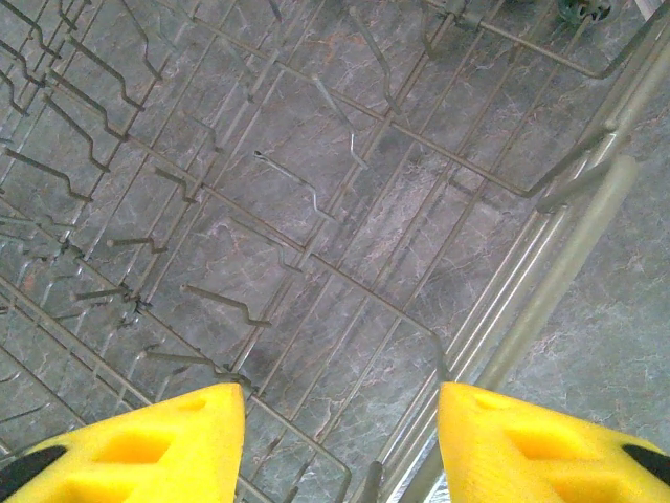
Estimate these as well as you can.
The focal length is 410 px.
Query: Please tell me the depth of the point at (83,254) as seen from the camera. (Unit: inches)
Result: Somewhere near 14.9 in.
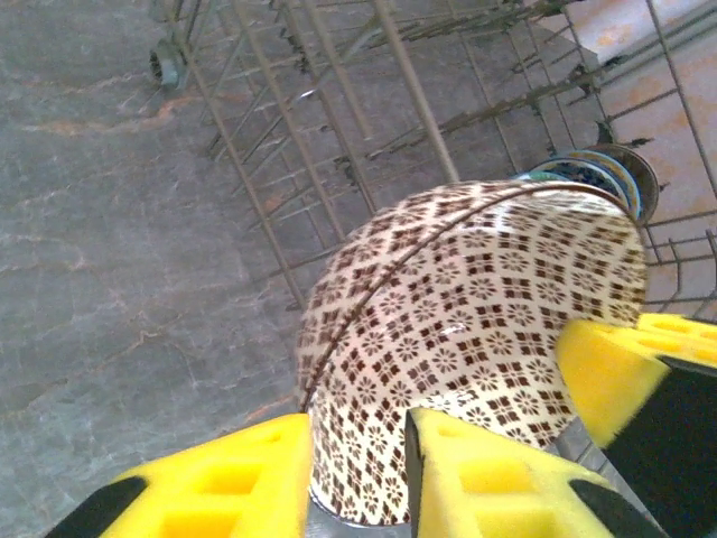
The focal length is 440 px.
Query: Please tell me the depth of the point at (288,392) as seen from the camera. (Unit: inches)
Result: Somewhere near 14.7 in.
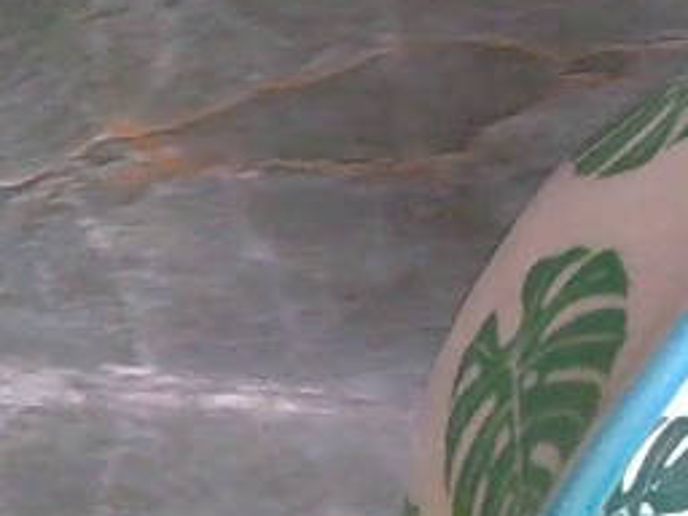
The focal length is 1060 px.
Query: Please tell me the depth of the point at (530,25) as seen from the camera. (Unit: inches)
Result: Somewhere near 5.7 in.
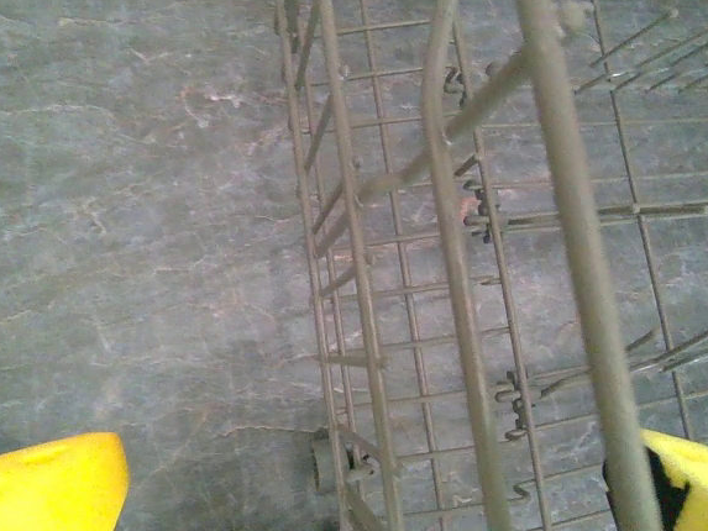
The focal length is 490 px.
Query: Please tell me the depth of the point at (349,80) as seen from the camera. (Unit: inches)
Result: Somewhere near 12.8 in.
